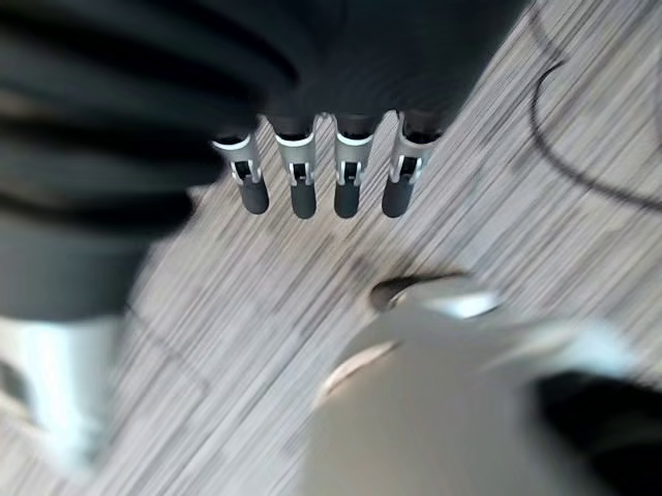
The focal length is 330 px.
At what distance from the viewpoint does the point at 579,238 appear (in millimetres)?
591

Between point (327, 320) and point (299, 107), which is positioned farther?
point (327, 320)

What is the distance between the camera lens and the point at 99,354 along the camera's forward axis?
127 millimetres

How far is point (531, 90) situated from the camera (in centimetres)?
57.3

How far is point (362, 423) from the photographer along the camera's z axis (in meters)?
0.188

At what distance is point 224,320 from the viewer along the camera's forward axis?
0.664 m

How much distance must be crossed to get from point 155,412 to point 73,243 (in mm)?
721

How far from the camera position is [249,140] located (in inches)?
4.45

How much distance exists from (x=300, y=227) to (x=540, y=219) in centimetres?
43.7

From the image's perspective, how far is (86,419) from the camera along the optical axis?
0.475 ft

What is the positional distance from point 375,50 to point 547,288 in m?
0.689

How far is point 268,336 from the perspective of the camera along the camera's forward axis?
2.163 ft

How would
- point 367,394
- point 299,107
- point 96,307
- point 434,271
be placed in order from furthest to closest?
point 434,271 > point 367,394 > point 96,307 > point 299,107

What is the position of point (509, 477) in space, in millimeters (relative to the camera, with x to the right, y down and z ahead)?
(73, 81, 123)

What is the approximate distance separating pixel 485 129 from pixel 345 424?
1.929 feet

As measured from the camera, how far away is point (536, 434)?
5.17 inches

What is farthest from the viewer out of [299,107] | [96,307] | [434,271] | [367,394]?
[434,271]

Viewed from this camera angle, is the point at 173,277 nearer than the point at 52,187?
No

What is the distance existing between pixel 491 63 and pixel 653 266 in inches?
18.34

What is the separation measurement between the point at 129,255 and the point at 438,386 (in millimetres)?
160

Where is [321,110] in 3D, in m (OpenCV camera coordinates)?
(0.001, -0.035, 0.074)

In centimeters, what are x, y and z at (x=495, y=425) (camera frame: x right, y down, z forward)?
(7.9, 7.1, 14.4)

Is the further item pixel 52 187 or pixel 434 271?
pixel 434 271
